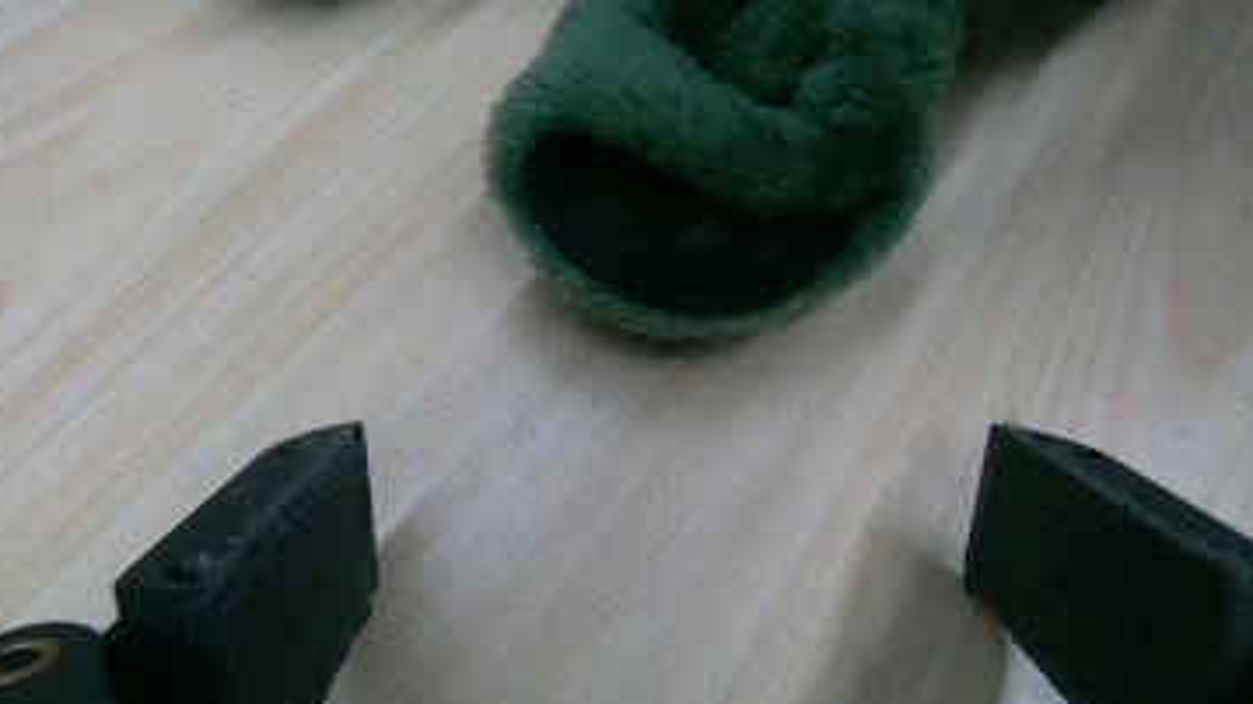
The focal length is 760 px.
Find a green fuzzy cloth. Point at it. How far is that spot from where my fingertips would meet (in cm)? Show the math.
Where the fingertips would meet: at (670, 471), depth ~ 11.4 cm
Green fuzzy cloth: at (712, 134), depth ~ 9.9 cm
Forward = object depth - fingertip depth = 9.9 - 11.4 = -1.5 cm
Right of the fingertips ~ 0.4 cm
Down from the fingertips ~ -4.5 cm
Total distance = sqrt(forward**2 + right**2 + down**2) = sqrt((-1.5)**2 + 0.4**2 + (-4.5)**2) = 4.8 cm
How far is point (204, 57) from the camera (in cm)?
15.4
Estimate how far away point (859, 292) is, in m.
0.126
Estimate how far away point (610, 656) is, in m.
0.099
